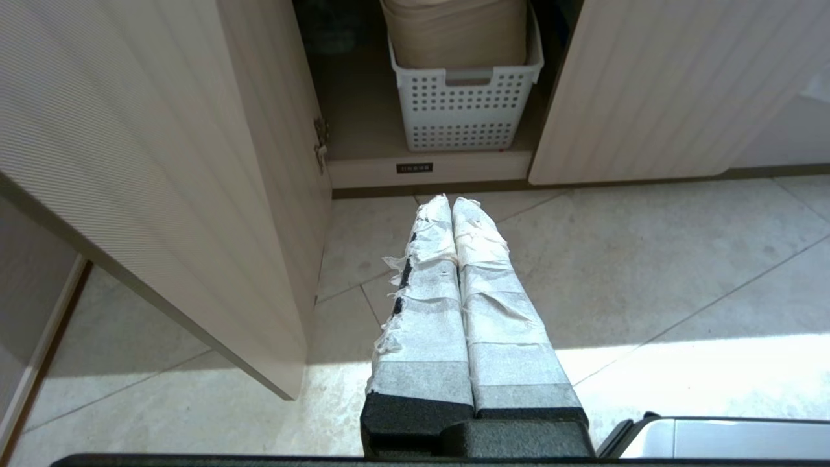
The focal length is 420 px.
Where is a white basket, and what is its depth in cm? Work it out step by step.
Pixel: (462, 104)
Endpoints: (400, 100), (538, 72)
Size in pixels = sqrt((538 - 400)^2 + (100 - 72)^2) = 141 px
Real size: about 24.7 cm
Depth = focal length * real size / size in pixels = 420 * 24.7 / 141 = 73.6 cm
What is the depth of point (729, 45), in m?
0.61
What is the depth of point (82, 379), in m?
0.72
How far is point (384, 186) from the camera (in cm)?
89.6
